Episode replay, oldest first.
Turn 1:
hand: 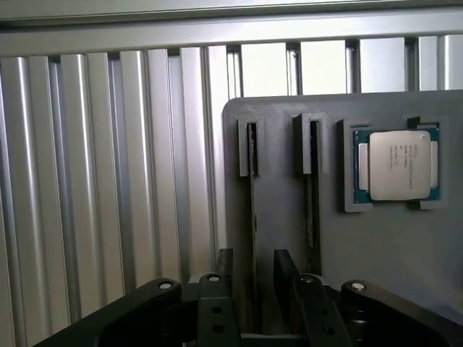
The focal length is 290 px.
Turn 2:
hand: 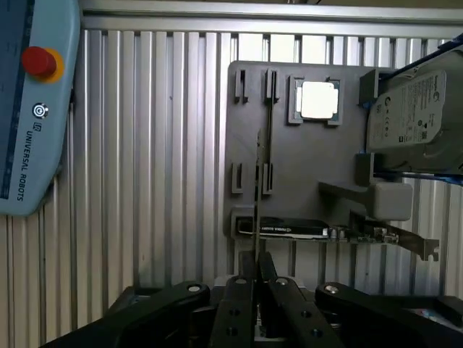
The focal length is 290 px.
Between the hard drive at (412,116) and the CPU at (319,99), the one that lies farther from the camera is the CPU.
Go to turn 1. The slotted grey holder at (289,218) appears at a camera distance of 186mm.
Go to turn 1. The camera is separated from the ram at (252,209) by 179mm.
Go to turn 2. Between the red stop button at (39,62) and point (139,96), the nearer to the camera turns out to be the red stop button at (39,62).
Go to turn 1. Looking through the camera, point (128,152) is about 194mm away.
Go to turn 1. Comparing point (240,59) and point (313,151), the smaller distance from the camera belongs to point (313,151).
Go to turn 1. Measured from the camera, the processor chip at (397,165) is 171mm away.
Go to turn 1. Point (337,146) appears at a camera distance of 182mm.
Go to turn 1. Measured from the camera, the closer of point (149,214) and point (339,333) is point (339,333).
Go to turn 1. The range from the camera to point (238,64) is 193mm.
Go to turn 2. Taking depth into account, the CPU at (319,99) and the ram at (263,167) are 102mm apart.
